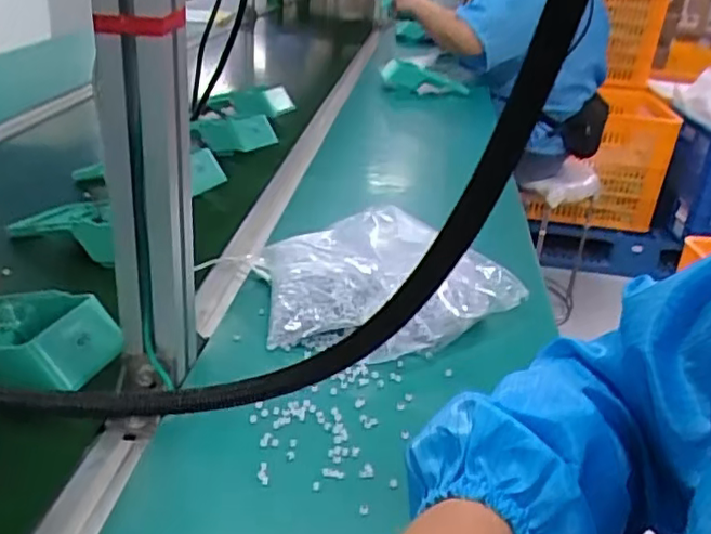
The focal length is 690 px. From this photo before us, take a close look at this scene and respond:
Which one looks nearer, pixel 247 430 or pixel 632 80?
pixel 247 430

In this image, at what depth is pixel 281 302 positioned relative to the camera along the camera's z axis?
58.0cm

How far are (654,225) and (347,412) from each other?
216.3 centimetres

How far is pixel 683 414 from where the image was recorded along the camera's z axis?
316 mm

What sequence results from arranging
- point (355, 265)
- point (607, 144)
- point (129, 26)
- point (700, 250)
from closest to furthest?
point (129, 26), point (355, 265), point (700, 250), point (607, 144)

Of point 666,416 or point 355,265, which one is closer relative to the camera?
point 666,416

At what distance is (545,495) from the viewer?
28.9 cm

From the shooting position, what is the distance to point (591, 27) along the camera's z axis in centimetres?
162.1

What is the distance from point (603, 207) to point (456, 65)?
2.887ft

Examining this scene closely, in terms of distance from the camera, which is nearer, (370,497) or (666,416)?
(666,416)

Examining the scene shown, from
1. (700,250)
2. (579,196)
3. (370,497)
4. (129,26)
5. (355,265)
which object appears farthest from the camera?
(579,196)

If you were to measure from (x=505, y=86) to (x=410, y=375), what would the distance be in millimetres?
1347

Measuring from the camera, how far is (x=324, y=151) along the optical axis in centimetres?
103.6

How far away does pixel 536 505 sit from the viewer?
0.288 meters

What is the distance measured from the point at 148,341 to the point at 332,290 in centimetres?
17.6

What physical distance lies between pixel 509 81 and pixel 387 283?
1.262 m

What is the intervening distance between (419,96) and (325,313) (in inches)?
38.88

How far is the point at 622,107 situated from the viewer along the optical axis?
2380 millimetres

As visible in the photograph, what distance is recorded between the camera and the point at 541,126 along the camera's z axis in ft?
5.509

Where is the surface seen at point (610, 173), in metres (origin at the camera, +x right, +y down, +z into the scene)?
(0.863, -0.314, 2.311)

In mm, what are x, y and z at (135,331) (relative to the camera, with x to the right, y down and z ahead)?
(-153, 45, 477)

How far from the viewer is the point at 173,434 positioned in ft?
1.494

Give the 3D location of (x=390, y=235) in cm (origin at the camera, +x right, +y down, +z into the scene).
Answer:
(3.3, -3.0, 64.8)
